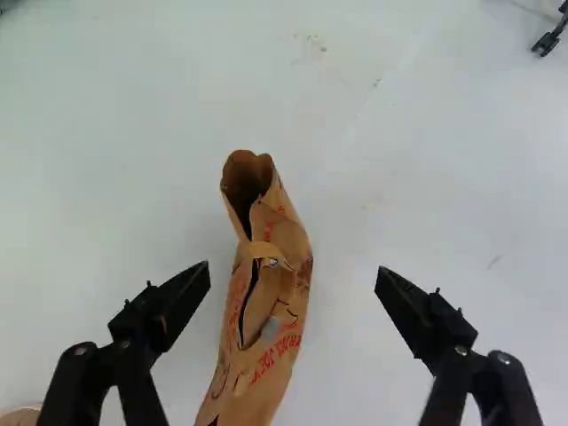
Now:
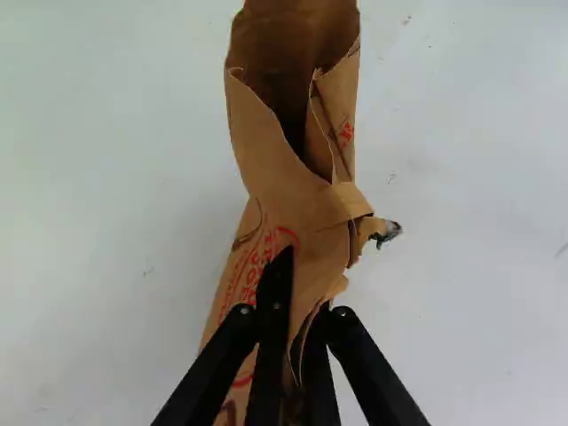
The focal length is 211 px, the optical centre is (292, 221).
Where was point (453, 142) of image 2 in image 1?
[411, 180]
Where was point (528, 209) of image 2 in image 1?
[468, 231]
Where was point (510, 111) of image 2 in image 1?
[457, 153]
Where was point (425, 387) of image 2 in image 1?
[387, 364]
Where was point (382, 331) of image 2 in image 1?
[356, 323]
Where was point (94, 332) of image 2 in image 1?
hidden
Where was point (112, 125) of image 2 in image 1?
[153, 172]
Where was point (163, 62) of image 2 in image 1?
[190, 121]
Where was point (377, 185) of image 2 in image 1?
[352, 215]
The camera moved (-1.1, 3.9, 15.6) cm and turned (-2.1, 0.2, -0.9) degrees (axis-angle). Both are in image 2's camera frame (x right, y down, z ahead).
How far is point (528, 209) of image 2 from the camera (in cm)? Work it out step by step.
Match in image 1: (468, 231)
Lens distortion: too large to triangulate
Estimated depth ≈ 44.2 cm
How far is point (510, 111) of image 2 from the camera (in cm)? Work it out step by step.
Match in image 1: (457, 153)
Lens distortion: too large to triangulate
Estimated depth ≈ 50.0 cm
